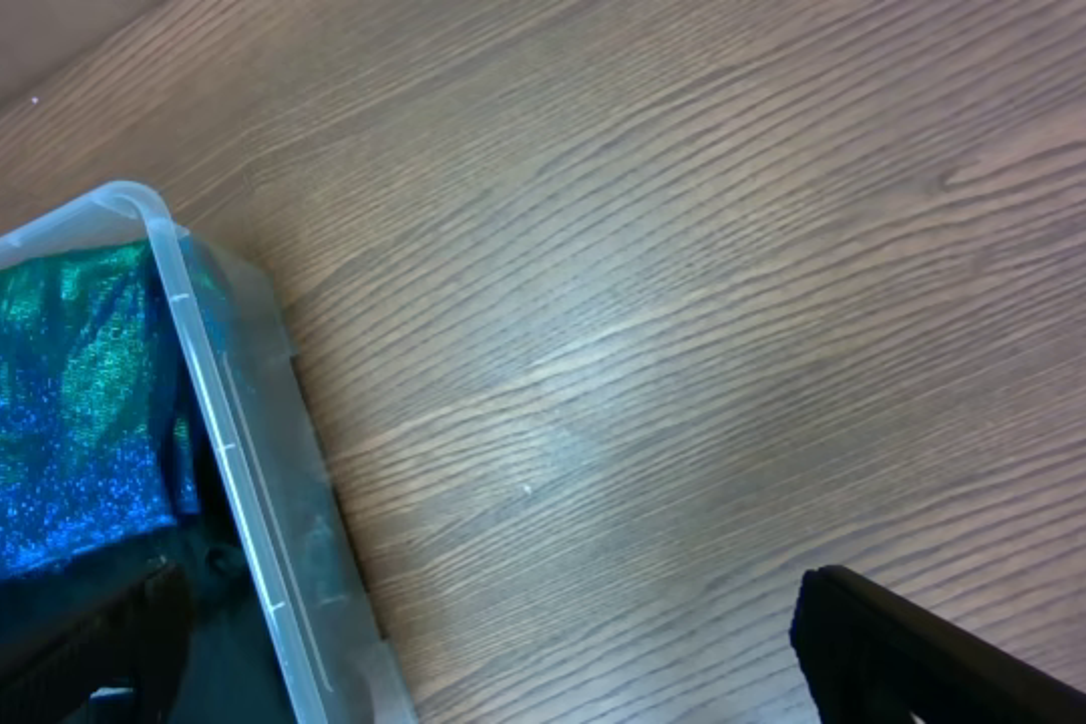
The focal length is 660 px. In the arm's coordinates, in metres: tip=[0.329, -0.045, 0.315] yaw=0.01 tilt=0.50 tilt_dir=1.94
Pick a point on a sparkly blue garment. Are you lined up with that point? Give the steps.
Sparkly blue garment: at (27, 419)
Spot straight below the gripper: (592, 433)
Gap right in the picture ≈ -0.280 m
Gap up in the picture ≈ 0.012 m
Picture right, in the arm's axes = (cos(yaw), sin(yaw)) = (cos(0.01), sin(0.01)) = (1.000, 0.010)
Picture up, in the arm's axes = (-sin(yaw), cos(yaw)) = (-0.010, 1.000)
Move = gap right · picture right + gap up · picture up = -0.280 · (1.000, 0.010) + 0.012 · (-0.010, 1.000) = (-0.280, 0.009) m
Target = tip + move = (0.329, -0.045) + (-0.280, 0.009) = (0.049, -0.036) m
Distance to move = √((-0.280)² + 0.009²) = 0.280 m
Lined up (within 0.02 m)? 0.280 ≥ 0.02, so no
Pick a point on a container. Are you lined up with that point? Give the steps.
Container: at (344, 682)
Spot straight below the gripper: (592, 433)
Gap right in the picture ≈ -0.130 m
Gap up in the picture ≈ -0.134 m
Picture right, in the arm's axes = (cos(yaw), sin(yaw)) = (cos(0.01), sin(0.01)) = (1.000, 0.010)
Picture up, in the arm's axes = (-sin(yaw), cos(yaw)) = (-0.010, 1.000)
Move = gap right · picture right + gap up · picture up = -0.130 · (1.000, 0.010) + (-0.134) · (-0.010, 1.000) = (-0.129, -0.135) m
Target = tip + move = (0.329, -0.045) + (-0.129, -0.135) = (0.200, -0.180) m
Distance to move = √((-0.129)² + (-0.135)²) = 0.187 m
Lined up (within 0.02 m)? 0.187 ≥ 0.02, so no
